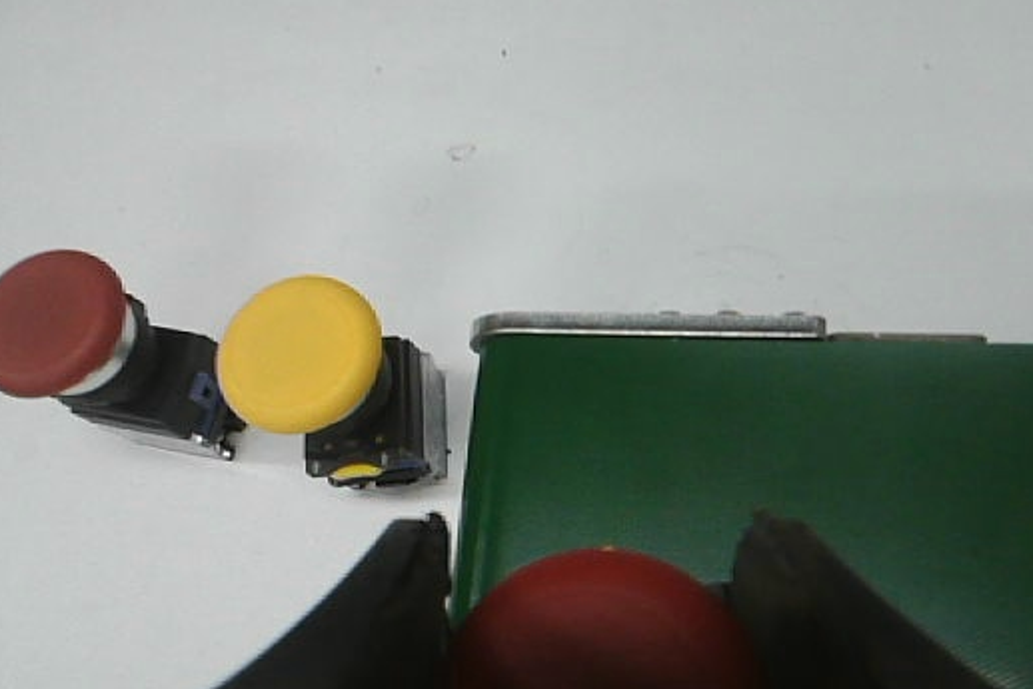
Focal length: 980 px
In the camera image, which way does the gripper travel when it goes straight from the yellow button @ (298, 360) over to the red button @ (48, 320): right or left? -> left
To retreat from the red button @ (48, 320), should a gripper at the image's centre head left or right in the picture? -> right
